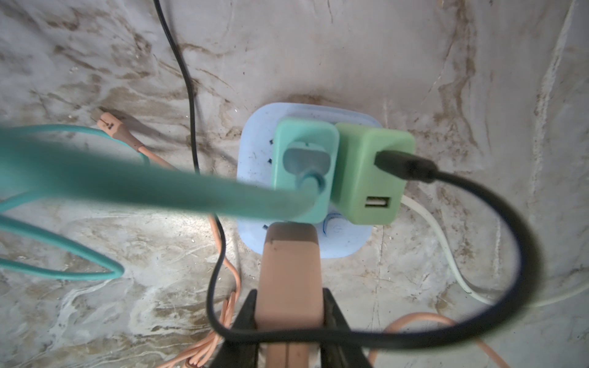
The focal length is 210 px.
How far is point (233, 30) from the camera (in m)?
0.132
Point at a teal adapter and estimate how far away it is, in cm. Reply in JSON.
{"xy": [305, 139], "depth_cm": 7.8}
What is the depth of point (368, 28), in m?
0.141
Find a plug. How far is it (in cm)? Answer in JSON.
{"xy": [367, 190], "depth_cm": 8.6}
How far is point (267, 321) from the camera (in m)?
0.073
